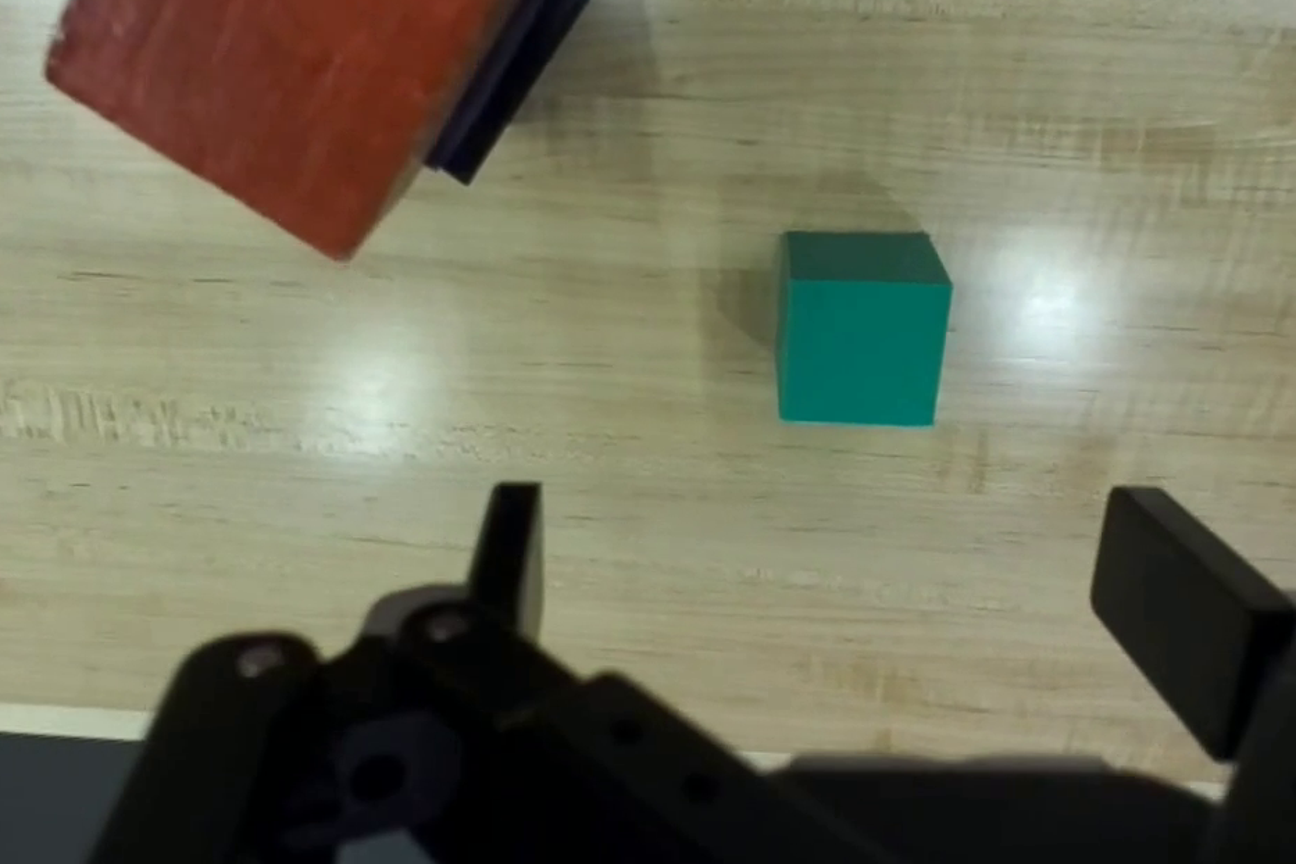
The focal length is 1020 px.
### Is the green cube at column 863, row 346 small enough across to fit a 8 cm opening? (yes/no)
Yes

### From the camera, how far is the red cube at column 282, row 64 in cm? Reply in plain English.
About 14.0 cm.

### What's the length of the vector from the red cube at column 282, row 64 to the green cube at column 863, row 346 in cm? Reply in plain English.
I'd say 18.7 cm.

